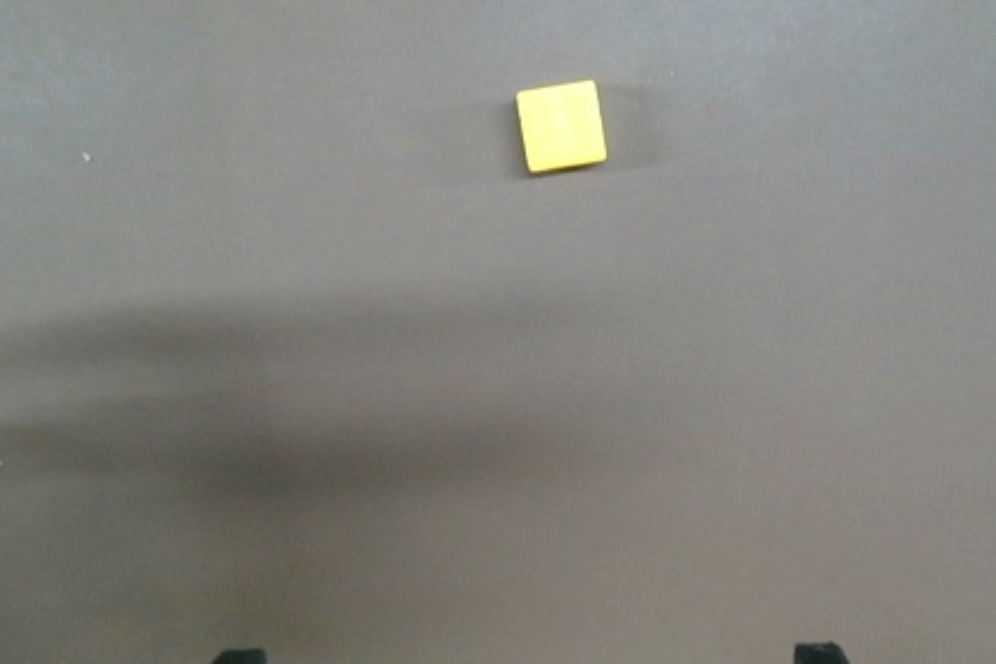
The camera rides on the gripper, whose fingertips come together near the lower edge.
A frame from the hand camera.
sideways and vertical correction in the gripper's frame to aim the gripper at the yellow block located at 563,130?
Shift 0.002 m to the left and 0.141 m up.
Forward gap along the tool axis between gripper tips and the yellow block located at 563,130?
The yellow block located at 563,130: 0.409 m.
